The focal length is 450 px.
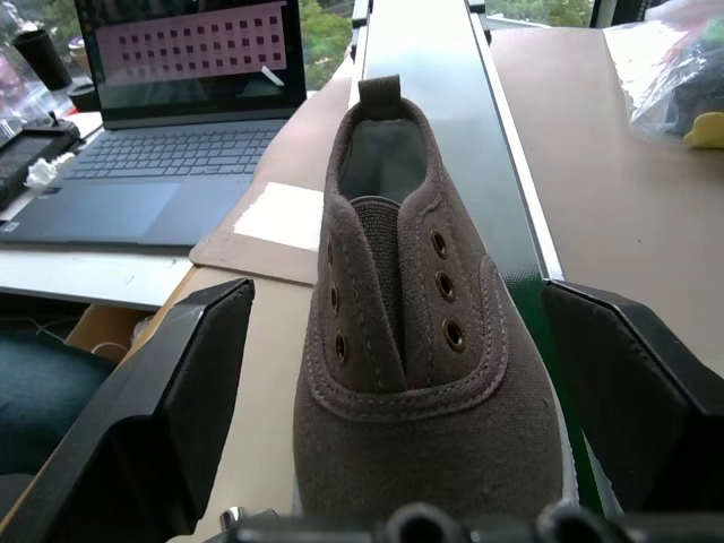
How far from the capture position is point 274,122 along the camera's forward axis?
1.815 ft

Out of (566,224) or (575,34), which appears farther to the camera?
(575,34)

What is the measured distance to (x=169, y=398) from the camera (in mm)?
62

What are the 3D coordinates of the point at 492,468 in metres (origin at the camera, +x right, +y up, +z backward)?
(0.025, -0.037, -0.083)

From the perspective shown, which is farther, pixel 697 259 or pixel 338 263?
pixel 697 259

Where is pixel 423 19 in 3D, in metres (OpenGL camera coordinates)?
(0.049, 0.197, -0.341)

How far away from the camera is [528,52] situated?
1.458 ft

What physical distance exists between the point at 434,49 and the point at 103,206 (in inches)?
15.10

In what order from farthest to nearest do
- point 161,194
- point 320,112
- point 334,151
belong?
point 161,194 > point 320,112 > point 334,151

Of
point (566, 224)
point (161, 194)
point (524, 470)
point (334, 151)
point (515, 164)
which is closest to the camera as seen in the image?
point (524, 470)

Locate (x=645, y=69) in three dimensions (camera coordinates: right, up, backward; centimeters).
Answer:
(22.1, 15.7, -33.7)

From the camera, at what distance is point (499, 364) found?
0.090 meters

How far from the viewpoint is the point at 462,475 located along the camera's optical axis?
8.3 centimetres

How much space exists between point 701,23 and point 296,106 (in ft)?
1.325

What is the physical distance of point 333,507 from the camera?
0.299 ft

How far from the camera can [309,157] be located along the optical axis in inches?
14.00

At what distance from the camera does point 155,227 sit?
436 mm

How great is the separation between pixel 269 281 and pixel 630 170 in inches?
10.34

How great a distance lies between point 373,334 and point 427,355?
0.038ft

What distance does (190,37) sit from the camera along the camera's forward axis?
559mm

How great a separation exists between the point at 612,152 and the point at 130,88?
597mm

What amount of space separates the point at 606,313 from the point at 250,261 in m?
0.238

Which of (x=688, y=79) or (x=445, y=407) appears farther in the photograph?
(x=688, y=79)
